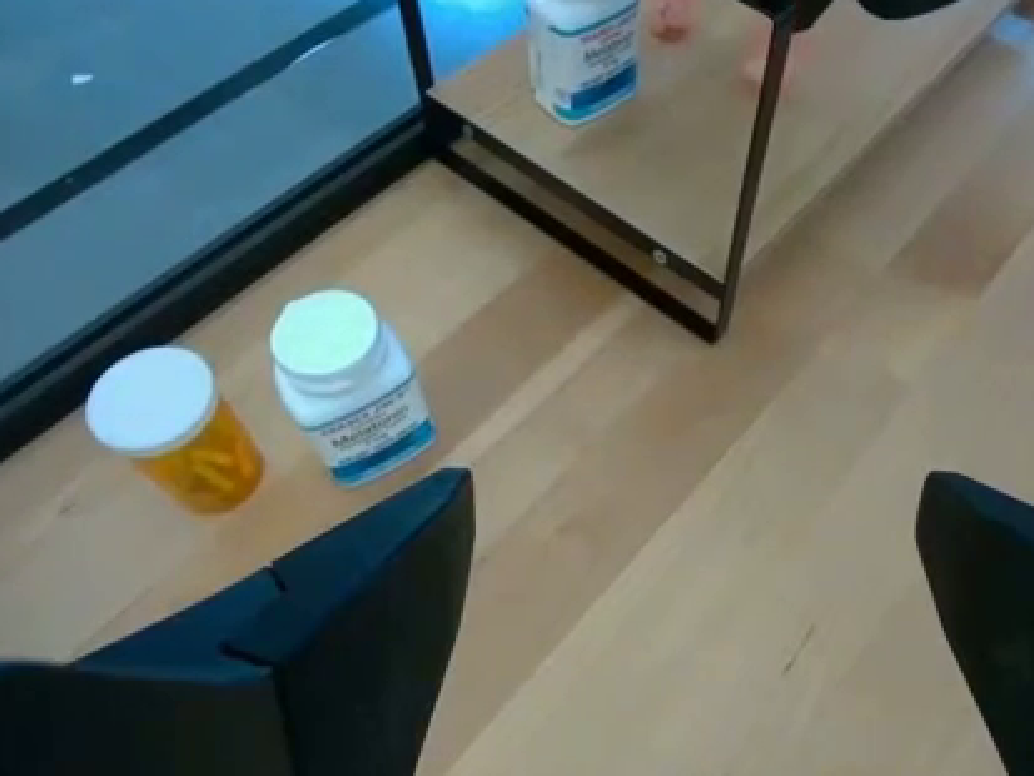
1. After rotating the image 180 degrees, is the pale translucent cap at x=151, y=399 on the left or right of the white bottle at x=346, y=374?
right
2. If the robot exchanged the positions of the pale translucent cap at x=151, y=399 and the white bottle at x=346, y=374, would the white bottle at x=346, y=374 appear on the right or left of the pale translucent cap at x=151, y=399?
left
